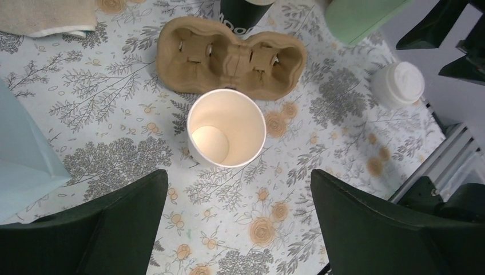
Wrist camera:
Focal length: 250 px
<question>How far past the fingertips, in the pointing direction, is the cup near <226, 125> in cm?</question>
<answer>16.2 centimeters</answer>
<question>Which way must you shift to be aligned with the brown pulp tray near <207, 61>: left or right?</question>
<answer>left</answer>
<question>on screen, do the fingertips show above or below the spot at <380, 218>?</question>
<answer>above</answer>
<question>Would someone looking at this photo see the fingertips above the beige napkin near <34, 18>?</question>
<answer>no</answer>
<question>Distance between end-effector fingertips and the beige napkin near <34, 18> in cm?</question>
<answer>34.4 centimeters</answer>
